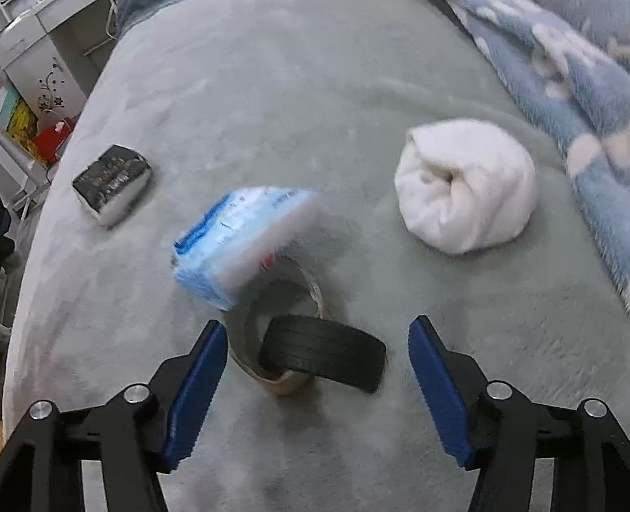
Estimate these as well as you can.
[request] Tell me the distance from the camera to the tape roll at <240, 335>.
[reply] 15.4 centimetres.
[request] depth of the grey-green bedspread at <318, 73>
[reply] 25.9 centimetres.
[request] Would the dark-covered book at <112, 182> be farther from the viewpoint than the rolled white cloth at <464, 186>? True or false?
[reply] True.
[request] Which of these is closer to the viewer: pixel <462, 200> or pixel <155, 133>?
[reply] Pixel <462, 200>.
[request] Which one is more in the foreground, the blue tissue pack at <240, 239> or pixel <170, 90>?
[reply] The blue tissue pack at <240, 239>.
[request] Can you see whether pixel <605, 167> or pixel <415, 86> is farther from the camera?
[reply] Pixel <415, 86>.
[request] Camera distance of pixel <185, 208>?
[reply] 20.8 centimetres.
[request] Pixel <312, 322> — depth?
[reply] 12.6 centimetres.
